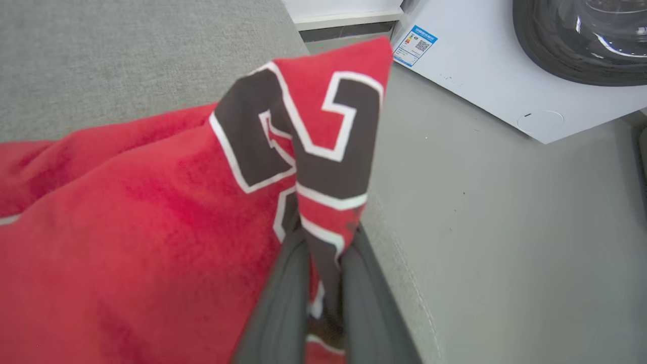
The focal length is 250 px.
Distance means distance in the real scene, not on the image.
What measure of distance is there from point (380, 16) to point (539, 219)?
75.4cm

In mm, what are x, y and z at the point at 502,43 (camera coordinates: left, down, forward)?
(-462, -348, 612)

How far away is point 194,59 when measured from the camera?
0.523 feet

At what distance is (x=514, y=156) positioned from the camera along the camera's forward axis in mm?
795

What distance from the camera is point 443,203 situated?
651 millimetres

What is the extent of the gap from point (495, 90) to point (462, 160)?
0.254 m

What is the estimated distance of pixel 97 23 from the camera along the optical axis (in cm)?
14.4

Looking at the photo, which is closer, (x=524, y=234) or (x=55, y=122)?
(x=55, y=122)

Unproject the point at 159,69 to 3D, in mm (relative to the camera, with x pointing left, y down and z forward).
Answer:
(100, -68, 149)

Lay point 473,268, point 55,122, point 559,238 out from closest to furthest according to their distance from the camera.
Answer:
point 55,122 → point 473,268 → point 559,238

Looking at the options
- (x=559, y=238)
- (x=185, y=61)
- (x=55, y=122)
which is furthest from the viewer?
(x=559, y=238)

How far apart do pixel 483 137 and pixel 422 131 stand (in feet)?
0.822

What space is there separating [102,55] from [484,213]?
0.817 metres

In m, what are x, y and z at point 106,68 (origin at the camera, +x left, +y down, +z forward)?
(0.124, -0.064, 0.137)

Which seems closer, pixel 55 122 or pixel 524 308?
pixel 55 122

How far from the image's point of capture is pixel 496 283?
0.617 m

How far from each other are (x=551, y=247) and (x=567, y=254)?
2.66 inches

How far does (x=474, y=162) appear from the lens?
743 millimetres

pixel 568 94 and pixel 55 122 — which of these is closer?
pixel 55 122

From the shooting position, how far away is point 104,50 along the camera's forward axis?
0.140 metres

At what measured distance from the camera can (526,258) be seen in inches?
26.45

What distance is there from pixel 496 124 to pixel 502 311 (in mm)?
603

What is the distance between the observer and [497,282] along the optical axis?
620 millimetres
